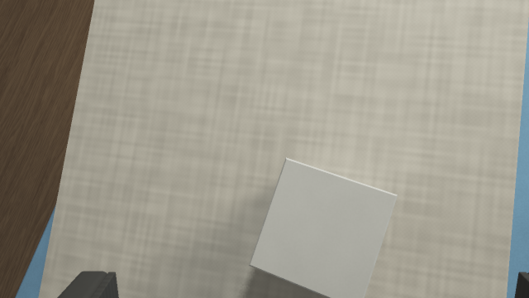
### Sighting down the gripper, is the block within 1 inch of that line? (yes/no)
yes

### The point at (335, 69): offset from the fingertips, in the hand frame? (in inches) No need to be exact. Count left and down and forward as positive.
(-1, -2, 5)

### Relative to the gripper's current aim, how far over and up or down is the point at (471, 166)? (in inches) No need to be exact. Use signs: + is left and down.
(-3, 0)

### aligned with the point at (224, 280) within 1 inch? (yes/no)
no

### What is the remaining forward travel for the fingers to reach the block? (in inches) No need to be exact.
2

